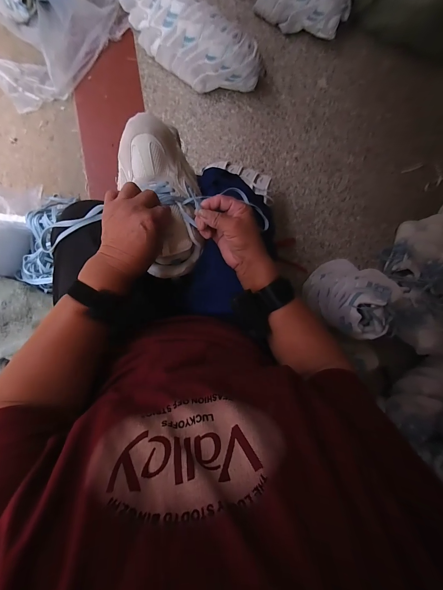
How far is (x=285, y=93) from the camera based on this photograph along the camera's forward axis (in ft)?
2.838

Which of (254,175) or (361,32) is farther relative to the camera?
(361,32)

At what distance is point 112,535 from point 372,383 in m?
0.874

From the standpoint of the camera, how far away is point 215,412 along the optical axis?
0.232 m

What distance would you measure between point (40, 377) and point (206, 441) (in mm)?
197

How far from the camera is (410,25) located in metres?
0.848

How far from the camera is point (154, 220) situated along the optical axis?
31.1 cm

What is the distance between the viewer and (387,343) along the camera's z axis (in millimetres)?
720

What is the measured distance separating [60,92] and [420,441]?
5.022ft

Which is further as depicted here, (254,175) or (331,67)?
(331,67)

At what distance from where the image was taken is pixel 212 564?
0.487 feet

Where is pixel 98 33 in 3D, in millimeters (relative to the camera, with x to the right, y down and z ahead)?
(-382, -815, 771)

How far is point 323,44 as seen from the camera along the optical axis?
0.880 metres

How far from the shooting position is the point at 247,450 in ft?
0.649

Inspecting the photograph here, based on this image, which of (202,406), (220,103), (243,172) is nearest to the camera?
(202,406)

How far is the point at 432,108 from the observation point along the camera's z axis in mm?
1026

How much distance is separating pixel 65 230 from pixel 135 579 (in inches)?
16.02

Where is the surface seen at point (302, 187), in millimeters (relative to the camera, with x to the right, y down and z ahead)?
(286, -381, 873)

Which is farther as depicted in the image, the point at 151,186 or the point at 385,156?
the point at 385,156

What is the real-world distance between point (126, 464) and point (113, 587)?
65mm

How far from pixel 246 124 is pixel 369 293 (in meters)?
0.693

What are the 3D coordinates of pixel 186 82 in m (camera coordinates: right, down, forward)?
(-0.116, -0.698, 0.812)

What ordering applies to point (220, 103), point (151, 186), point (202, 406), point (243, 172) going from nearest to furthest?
point (202, 406) < point (151, 186) < point (243, 172) < point (220, 103)
